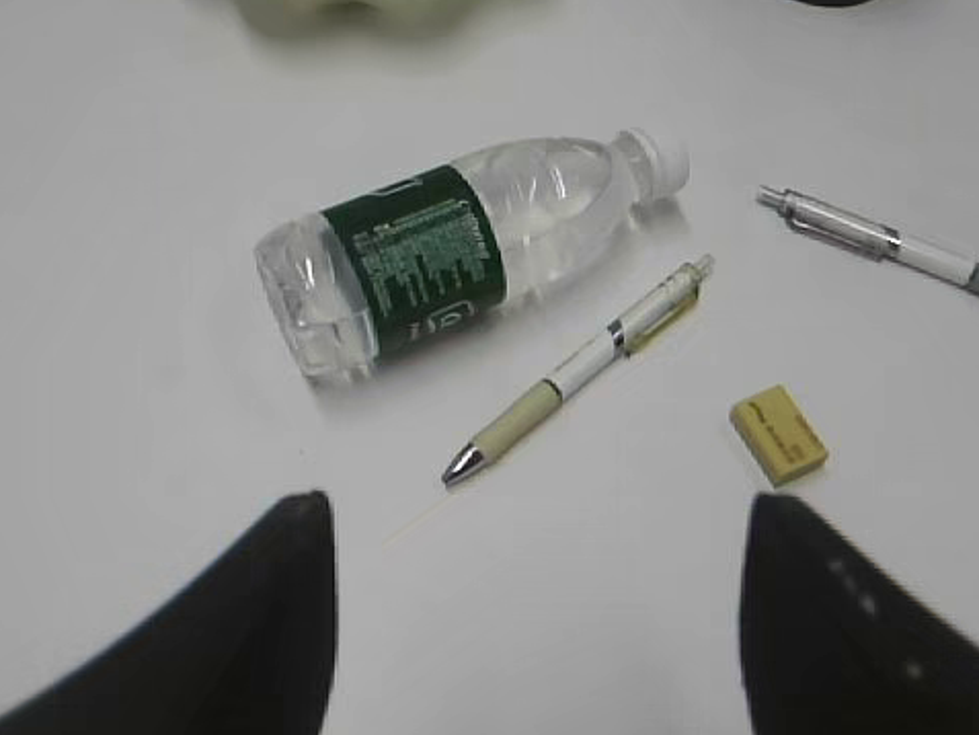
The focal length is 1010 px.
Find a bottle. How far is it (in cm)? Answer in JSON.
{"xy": [370, 276], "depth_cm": 35.7}
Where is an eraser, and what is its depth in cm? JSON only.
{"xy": [770, 423], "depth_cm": 37.5}
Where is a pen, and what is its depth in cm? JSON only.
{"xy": [811, 218], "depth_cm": 43.6}
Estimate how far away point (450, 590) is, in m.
0.346
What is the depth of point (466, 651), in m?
0.335
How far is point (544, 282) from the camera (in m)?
0.409
